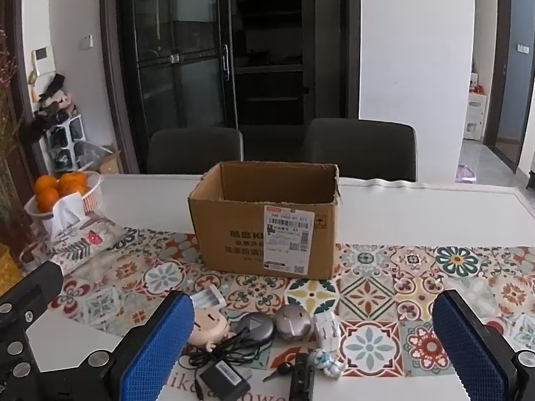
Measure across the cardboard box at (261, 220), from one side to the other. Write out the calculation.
True size ≈ 20.7 cm
Edge pixels: (259, 274), (265, 162)
Apparent size = √((265 - 259)² + (274 - 162)²) = 112 px
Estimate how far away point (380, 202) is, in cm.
76.0
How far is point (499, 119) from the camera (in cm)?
328.0
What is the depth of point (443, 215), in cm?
70.5
